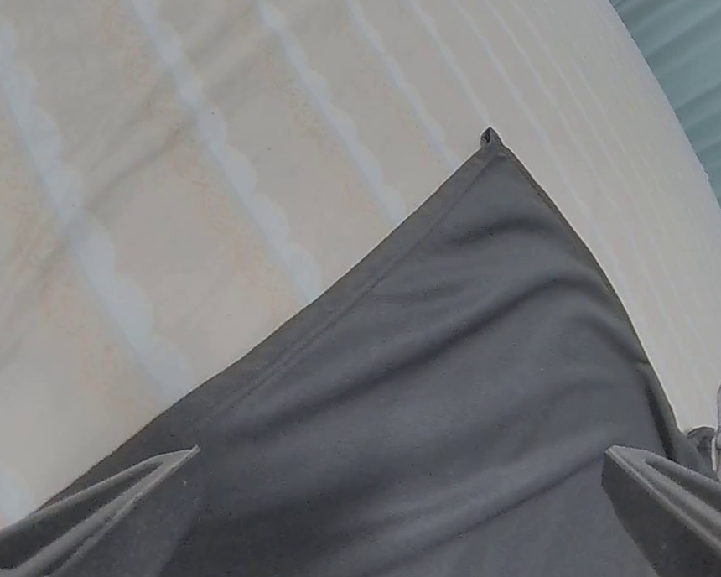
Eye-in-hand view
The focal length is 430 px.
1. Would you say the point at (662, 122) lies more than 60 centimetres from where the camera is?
Yes
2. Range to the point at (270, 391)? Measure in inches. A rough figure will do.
Approx. 7 inches
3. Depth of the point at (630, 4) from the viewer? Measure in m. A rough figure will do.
Approx. 1.13 metres
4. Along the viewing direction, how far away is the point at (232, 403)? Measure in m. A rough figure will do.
Approx. 0.18 metres
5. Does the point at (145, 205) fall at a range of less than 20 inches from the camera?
Yes
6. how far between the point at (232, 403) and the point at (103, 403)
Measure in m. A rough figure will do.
Approx. 0.05 metres
